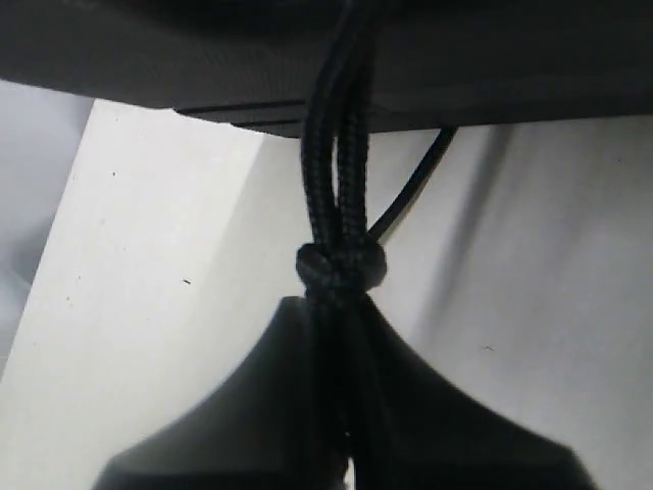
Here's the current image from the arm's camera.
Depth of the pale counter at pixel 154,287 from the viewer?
0.317 meters
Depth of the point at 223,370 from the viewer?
0.288 meters
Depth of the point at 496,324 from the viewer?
0.231 meters
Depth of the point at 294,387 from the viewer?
0.076 meters
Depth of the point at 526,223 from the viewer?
0.232 meters
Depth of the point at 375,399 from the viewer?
0.072 meters
